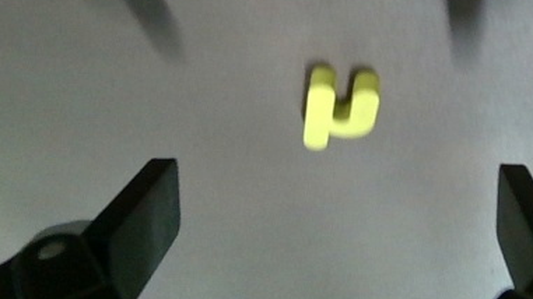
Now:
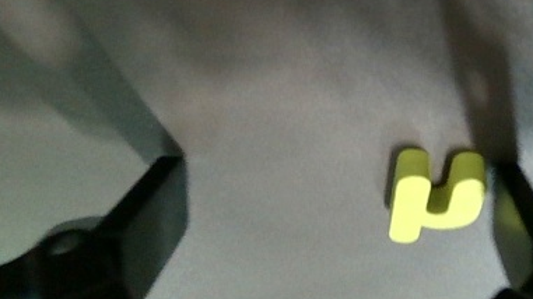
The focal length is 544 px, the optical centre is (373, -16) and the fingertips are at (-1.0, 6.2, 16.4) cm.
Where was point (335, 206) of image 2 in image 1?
[259, 113]
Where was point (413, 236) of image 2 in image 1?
[322, 144]
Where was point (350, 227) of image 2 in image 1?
[270, 130]
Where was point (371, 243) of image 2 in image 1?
[288, 148]
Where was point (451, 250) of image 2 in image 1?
[353, 158]
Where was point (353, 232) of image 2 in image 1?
[272, 136]
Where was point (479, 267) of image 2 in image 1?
[378, 177]
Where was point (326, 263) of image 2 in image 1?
[251, 166]
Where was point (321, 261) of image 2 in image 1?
[246, 164]
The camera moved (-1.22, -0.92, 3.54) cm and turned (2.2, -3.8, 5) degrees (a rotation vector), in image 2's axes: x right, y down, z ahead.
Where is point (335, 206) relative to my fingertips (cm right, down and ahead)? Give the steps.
Same point in image 1: (259, 113)
Lens distortion: small
Corrected for the turn = (259, 113) rotated by (-2.2, 3.8, -5) degrees = (308, 142)
Shift in y = 142 - 206 = -64 px
Pixels from centre = 142 - (-16) = 158 px
Depth = (focal length * move down - pixels from centre * move ahead) / shift = (544 * (-0.92) - 158 * 3.54) / (-64) = (-500.48 - 559.32) / (-64) = -1059.8 / (-64) = 16.6 cm
Right of the camera = (x - centre x) * depth / focal length = (335 - 373) * 16.6 / 544 = -1.2 cm
Down from the camera = (y - centre y) * depth / focal length = (206 - (-16)) * 16.6 / 544 = 6.8 cm
Offset = (right, down, depth) - fingertips = (-1.2, 6.8, 16.6) - (-1.0, 6.2, 16.4) = (-0.2, 0.6, 0.2) cm
Would the fingertips close on that exact spot? yes
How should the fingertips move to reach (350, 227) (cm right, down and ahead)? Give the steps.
Same point in image 1: (270, 130)
Lens distortion: small
Corrected for the turn = (270, 130) rotated by (-2.2, 3.8, -5) degrees = (320, 158)
Shift in y = 158 - 227 = -69 px
Pixels from centre = 158 - (-16) = 174 px
Depth = (focal length * move down - pixels from centre * move ahead) / shift = (544 * (-0.92) - 174 * 3.54) / (-69) = (-500.48 - 615.96) / (-69) = -1116.44 / (-69) = 16.2 cm
Right of the camera = (x - centre x) * depth / focal length = (350 - 373) * 16.2 / 544 = -0.7 cm
Down from the camera = (y - centre y) * depth / focal length = (227 - (-16)) * 16.2 / 544 = 7.2 cm
Offset = (right, down, depth) - fingertips = (-0.7, 7.2, 16.2) - (-1.0, 6.2, 16.4) = (0.3, 1.0, -0.2) cm
Would the fingertips close on that exact spot? maybe
